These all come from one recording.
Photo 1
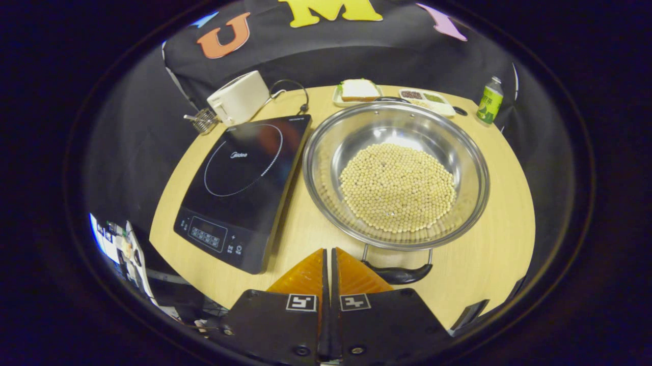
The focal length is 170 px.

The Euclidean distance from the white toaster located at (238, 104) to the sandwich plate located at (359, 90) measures 37.4 centimeters.
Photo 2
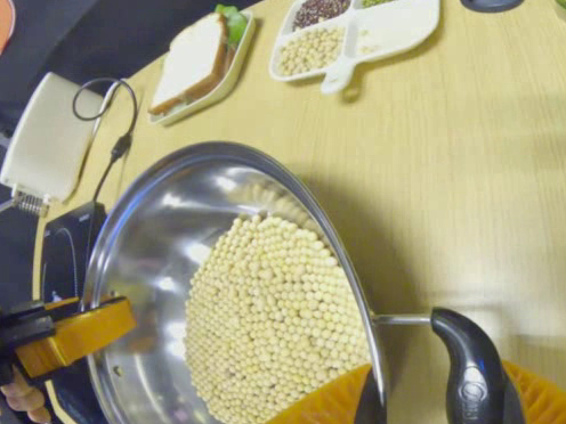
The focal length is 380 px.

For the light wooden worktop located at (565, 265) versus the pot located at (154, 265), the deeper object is the pot.
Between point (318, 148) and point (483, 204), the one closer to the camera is point (483, 204).
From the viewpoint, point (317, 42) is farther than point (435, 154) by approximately 9.2 centimeters.
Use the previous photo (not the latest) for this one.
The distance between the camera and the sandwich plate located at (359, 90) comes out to 39.8 centimeters.
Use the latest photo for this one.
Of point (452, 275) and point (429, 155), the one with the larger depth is point (429, 155).
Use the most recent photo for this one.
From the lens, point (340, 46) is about 28.3 centimeters away.
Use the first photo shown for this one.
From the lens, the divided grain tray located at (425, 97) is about 37.7 centimeters away.
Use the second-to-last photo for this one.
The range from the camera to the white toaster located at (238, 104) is 40.4 centimeters.
